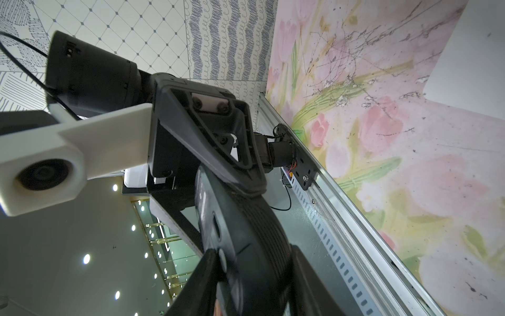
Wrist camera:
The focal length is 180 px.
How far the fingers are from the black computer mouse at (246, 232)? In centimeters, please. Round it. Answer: around 3 cm
